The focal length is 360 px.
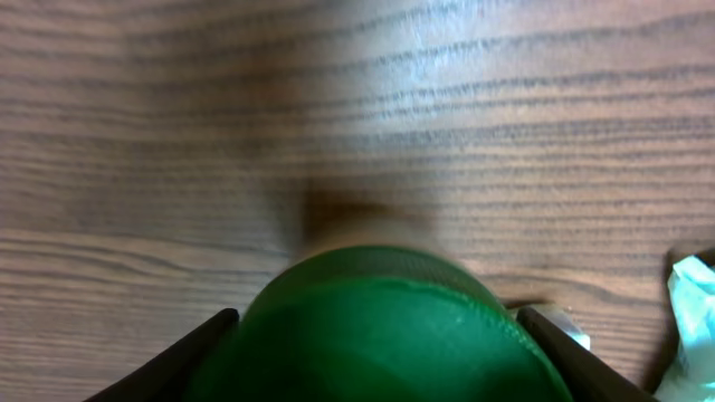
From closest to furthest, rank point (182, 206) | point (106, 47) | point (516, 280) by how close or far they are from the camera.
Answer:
point (106, 47) < point (182, 206) < point (516, 280)

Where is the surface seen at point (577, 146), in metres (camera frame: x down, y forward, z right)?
(-0.022, 0.144, 0.087)

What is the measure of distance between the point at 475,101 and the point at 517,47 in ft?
0.08

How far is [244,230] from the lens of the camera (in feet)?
0.49

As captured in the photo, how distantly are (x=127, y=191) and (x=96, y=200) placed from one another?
13 millimetres

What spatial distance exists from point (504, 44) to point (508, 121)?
2.8cm

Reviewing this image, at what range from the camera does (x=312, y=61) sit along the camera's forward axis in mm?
128

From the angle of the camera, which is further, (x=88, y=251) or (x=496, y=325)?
(x=88, y=251)

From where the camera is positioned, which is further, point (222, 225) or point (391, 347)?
point (222, 225)

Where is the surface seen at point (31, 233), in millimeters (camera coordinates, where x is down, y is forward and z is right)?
(13, 145, -132)

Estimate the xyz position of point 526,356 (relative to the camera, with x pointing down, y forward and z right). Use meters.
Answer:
(0.027, 0.064, 0.030)

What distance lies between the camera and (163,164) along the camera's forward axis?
13.8 centimetres

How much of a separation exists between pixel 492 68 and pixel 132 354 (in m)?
0.20

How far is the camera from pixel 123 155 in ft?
0.45

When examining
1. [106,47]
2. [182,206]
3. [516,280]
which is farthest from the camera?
[516,280]

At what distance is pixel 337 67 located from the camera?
0.13m

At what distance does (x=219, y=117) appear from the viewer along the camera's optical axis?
0.13 metres

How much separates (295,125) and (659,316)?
0.20m

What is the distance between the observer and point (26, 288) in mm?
154

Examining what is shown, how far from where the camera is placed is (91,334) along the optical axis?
0.16m

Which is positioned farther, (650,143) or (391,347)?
(650,143)

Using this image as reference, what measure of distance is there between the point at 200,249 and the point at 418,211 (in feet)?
0.30

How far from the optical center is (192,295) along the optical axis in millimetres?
160
